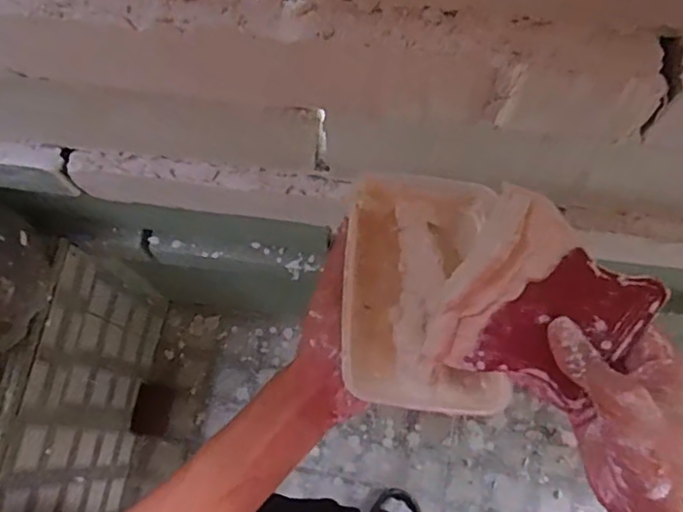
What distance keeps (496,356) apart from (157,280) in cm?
114.2

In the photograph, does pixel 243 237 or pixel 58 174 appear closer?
pixel 58 174

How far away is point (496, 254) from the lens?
1.133ft

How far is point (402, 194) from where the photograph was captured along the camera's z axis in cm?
44.8

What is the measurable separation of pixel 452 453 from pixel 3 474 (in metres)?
0.896

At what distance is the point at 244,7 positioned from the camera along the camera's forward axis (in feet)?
1.479

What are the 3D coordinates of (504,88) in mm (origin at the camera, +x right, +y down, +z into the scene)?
(122, -125, 437)

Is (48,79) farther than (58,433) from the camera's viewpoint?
No

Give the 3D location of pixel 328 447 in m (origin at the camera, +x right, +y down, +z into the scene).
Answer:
(-0.030, 0.445, 1.364)

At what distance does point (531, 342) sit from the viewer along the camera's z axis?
36.5cm

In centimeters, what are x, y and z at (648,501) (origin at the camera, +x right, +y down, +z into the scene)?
(16.4, 13.1, 31.2)

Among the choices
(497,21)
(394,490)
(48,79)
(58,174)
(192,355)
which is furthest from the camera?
(192,355)

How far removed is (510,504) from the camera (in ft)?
4.287

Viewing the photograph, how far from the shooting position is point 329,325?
1.331 feet

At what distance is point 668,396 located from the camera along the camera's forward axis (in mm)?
322

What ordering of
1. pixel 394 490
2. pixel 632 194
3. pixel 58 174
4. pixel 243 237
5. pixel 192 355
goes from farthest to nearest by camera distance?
pixel 192 355
pixel 394 490
pixel 243 237
pixel 58 174
pixel 632 194

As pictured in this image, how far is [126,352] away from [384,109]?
97.9cm

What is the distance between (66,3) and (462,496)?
124.0 centimetres

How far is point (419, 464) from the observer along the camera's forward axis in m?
1.337

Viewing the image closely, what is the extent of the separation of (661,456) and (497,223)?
15.1 cm

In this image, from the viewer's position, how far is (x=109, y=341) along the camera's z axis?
3.831 ft

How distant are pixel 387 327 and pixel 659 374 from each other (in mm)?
172
